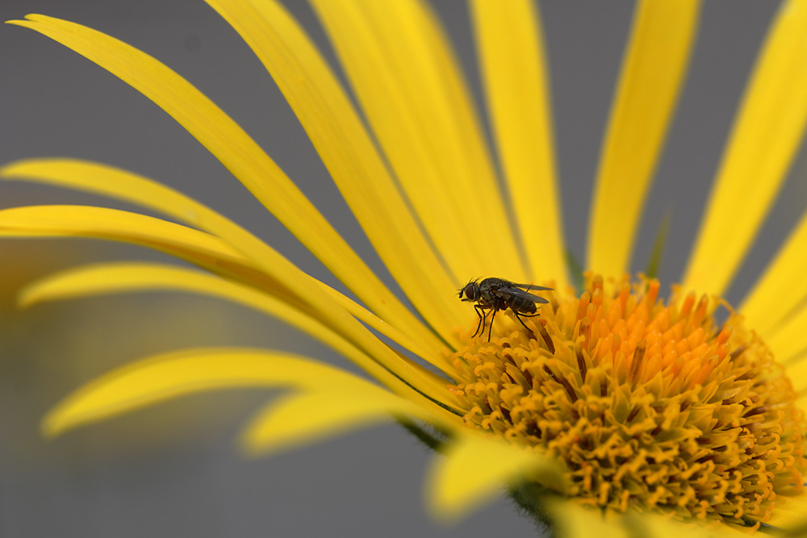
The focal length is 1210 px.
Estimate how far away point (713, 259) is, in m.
0.08
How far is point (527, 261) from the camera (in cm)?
7.8
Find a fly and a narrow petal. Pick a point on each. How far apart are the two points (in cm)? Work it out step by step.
Fly: at (501, 300), depth ≈ 6.3 cm
Narrow petal: at (237, 160), depth ≈ 5.8 cm
Gap in the image plane ≈ 1.5 cm
Depth gap = 6.3 − 5.8 = 0.5 cm
Distance = √(gap in the image plane² + depth gap²) = √(1.5² + 0.5²) = 1.6 cm
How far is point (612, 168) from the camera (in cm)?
7.9
